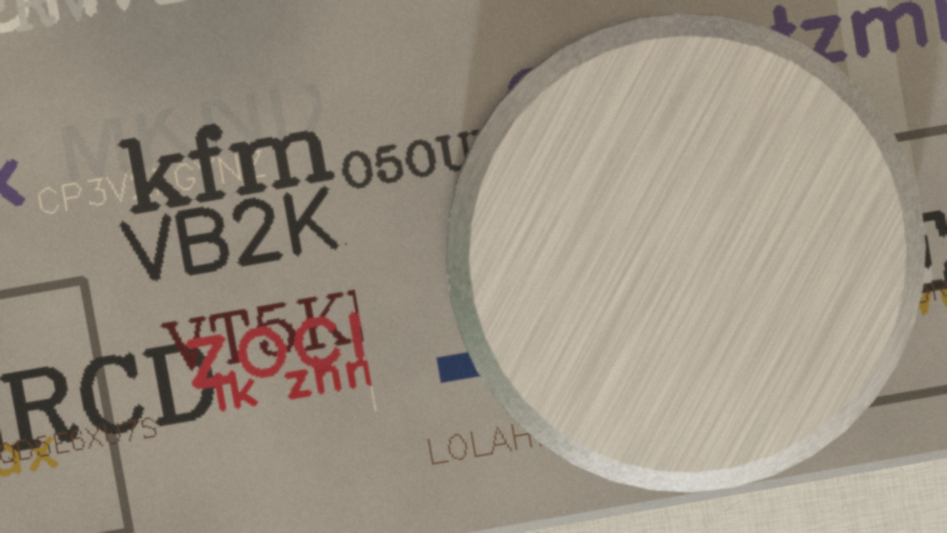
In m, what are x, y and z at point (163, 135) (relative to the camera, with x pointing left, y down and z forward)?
(0.058, -0.025, 0.545)

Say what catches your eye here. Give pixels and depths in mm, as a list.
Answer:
- can (685,252): 512 mm

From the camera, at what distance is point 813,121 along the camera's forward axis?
51.1 cm

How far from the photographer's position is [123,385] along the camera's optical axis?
548mm

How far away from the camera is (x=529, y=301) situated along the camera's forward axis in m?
0.51

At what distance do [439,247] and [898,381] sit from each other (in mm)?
90

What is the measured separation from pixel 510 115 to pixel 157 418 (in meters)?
0.09

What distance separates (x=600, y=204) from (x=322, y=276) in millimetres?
63

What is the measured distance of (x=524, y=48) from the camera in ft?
1.79

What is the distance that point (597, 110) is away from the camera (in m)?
0.51

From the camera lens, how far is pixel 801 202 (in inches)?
20.14

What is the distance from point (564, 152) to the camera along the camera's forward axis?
1.676ft

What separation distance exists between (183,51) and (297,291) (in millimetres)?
50

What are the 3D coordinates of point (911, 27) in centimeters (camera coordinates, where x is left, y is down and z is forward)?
(-8.2, -4.5, 54.5)

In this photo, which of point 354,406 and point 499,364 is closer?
point 499,364

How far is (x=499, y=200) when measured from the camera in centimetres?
51.1

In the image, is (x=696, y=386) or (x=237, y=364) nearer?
(x=696, y=386)
